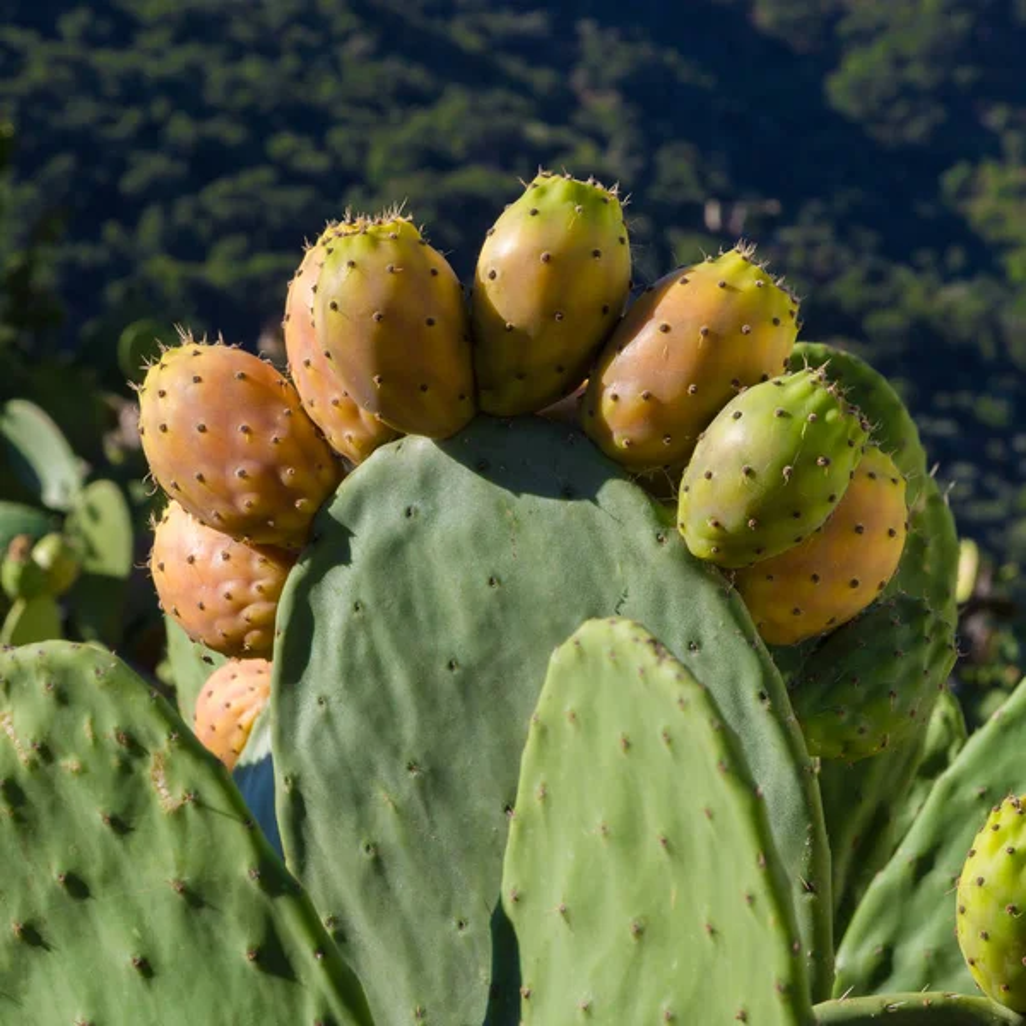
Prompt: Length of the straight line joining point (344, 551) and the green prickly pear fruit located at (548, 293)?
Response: Approx. 0.108 metres.

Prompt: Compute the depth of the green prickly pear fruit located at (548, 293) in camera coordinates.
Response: Approx. 0.786 metres.

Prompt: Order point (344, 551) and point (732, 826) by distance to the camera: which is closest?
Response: Point (732, 826).

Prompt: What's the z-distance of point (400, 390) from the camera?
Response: Approx. 0.791 metres.

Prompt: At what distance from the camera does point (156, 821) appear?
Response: Approx. 0.737 metres.

